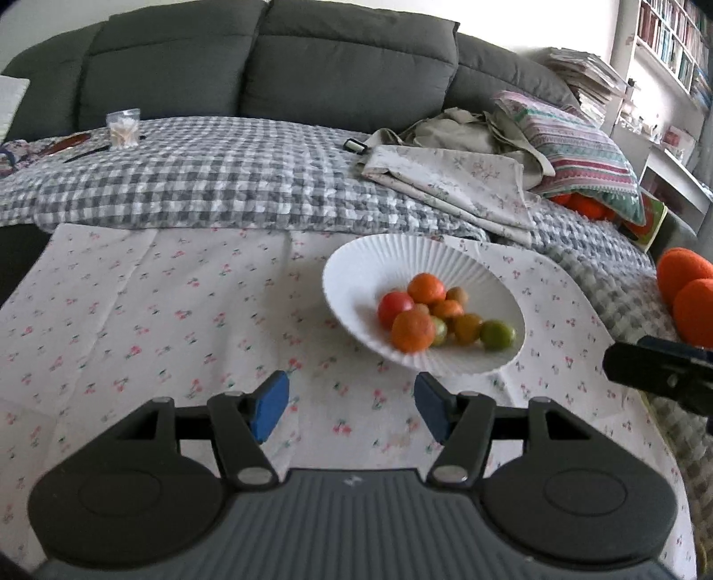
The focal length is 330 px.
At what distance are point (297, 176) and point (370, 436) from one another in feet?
1.241

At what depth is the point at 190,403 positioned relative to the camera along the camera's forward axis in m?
0.233

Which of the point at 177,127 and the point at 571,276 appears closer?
the point at 571,276

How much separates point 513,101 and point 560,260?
47.3 centimetres

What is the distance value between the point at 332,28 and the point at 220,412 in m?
1.020

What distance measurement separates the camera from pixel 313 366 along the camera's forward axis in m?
0.284

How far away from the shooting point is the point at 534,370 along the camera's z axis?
31.5 centimetres

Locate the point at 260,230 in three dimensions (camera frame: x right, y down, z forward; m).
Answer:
(-0.124, -0.093, 0.430)

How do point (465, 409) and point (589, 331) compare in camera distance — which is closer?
point (465, 409)

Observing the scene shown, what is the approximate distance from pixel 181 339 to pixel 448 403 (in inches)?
10.33

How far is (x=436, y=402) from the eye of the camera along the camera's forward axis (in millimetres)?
105

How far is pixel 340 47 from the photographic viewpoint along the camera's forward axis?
731 mm

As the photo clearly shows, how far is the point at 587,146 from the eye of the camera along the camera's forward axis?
1.868ft

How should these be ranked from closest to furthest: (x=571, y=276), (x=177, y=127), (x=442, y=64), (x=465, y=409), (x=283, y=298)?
(x=465, y=409)
(x=283, y=298)
(x=571, y=276)
(x=177, y=127)
(x=442, y=64)

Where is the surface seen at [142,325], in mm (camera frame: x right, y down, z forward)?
(-208, 26, 281)

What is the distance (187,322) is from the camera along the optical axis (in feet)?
0.972

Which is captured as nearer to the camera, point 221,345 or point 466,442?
point 466,442

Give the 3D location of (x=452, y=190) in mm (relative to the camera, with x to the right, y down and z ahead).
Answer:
(172, -186, 529)

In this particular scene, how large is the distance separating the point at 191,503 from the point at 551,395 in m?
0.344

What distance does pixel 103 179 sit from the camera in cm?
38.1

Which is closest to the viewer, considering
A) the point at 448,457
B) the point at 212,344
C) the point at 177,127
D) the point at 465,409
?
the point at 448,457

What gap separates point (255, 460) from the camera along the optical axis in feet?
0.219

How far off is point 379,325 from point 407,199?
259 mm
